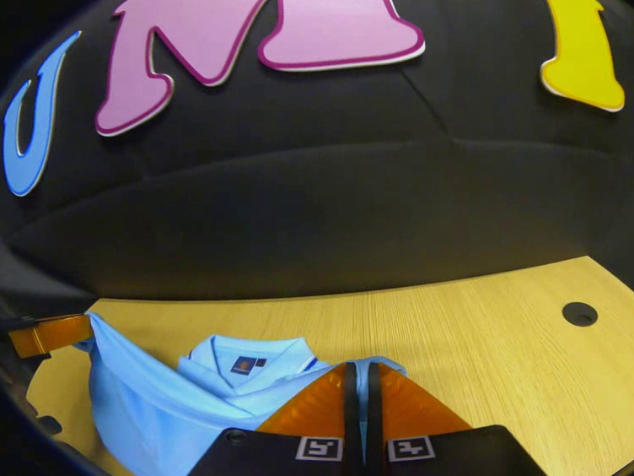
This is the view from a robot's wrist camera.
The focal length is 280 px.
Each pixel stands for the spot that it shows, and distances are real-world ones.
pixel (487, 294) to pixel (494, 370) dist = 0.140 meters
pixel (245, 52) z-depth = 0.201 meters
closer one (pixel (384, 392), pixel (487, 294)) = Pixel (384, 392)
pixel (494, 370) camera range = 0.191 meters
